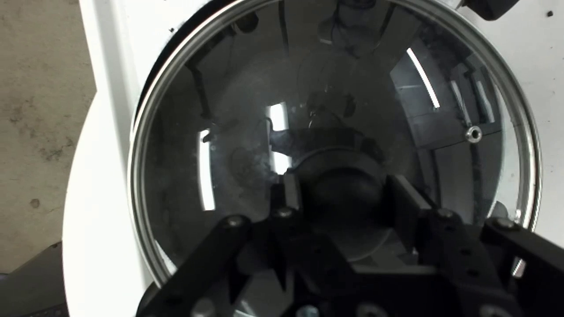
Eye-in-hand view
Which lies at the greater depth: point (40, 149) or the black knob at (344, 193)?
point (40, 149)

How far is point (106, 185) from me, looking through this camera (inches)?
about 14.4 in

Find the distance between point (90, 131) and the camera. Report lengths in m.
about 0.356 m

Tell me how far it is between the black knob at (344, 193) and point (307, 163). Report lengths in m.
about 0.027 m

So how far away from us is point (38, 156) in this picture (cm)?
about 122.8 cm

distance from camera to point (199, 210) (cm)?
about 20.8 cm

